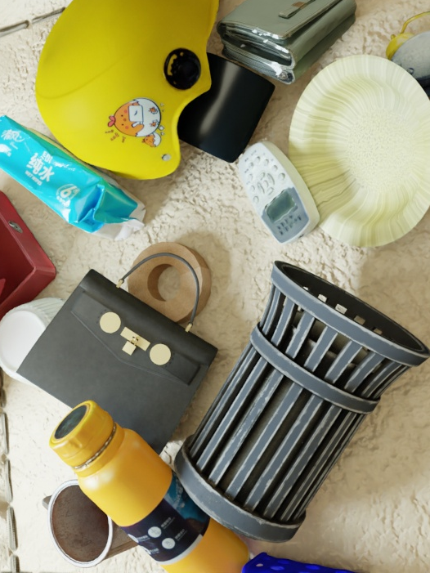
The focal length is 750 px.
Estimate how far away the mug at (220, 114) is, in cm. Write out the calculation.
Edges: (245, 67), (205, 152)
Real size across the line of sight: about 10.3 cm
Size in pixels = sqrt((245 - 205)^2 + (152 - 67)^2) = 94 px
Depth = focal length * real size / size in pixels = 750 * 10.3 / 94 = 82.2 cm
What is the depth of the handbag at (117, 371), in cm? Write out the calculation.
Edges: (51, 320), (189, 406)
Real size across the line of sight: about 17.8 cm
Size in pixels = sqrt((189 - 51)^2 + (406 - 320)^2) = 163 px
Depth = focal length * real size / size in pixels = 750 * 17.8 / 163 = 81.9 cm
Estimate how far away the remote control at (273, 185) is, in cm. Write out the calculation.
Edges: (250, 145), (302, 236)
Real size across the line of sight: about 11.2 cm
Size in pixels = sqrt((302 - 250)^2 + (236 - 145)^2) = 105 px
Depth = focal length * real size / size in pixels = 750 * 11.2 / 105 = 80.0 cm
